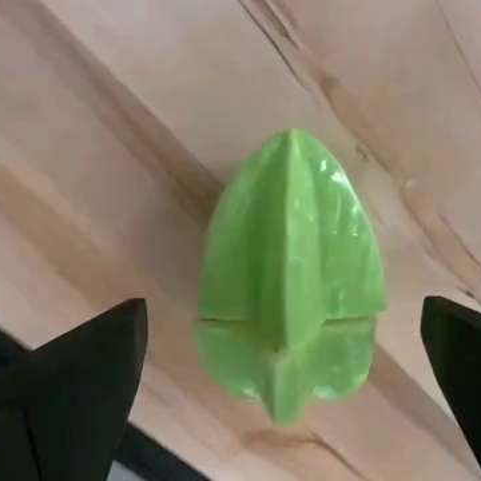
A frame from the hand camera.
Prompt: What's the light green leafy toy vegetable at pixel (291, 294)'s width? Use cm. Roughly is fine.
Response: ~5 cm.

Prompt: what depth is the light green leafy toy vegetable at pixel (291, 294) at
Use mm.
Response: ~100 mm.

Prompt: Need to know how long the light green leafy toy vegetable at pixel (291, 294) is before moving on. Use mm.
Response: ~71 mm.

